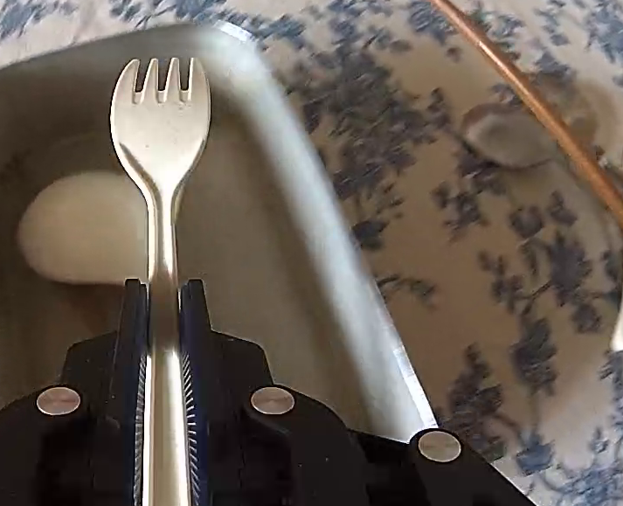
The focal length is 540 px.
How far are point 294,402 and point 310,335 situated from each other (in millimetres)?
120

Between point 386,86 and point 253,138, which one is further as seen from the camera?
point 386,86

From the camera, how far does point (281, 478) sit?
0.251ft

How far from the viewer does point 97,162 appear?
217mm

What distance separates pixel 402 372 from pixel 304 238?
0.084 meters

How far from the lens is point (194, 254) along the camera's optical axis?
210 mm

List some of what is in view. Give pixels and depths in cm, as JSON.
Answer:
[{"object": "cream plastic fork", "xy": [162, 128], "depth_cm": 14.0}, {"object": "white spoon", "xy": [70, 225], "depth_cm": 18.1}, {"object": "grey tray", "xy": [310, 172], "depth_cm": 17.6}]

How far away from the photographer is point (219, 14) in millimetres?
271

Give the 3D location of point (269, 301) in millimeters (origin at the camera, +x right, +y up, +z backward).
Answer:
(-16, -19, -208)

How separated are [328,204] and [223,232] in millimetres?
63

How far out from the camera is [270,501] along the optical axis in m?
0.075

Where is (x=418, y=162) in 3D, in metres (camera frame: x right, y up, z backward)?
(0.051, 0.040, -0.248)

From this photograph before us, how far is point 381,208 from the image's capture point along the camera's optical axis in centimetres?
23.4

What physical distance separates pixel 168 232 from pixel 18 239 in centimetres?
9.3

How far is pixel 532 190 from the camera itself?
25.2 cm

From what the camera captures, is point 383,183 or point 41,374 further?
point 383,183

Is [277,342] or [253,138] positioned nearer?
[277,342]

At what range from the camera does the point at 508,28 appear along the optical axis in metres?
0.303
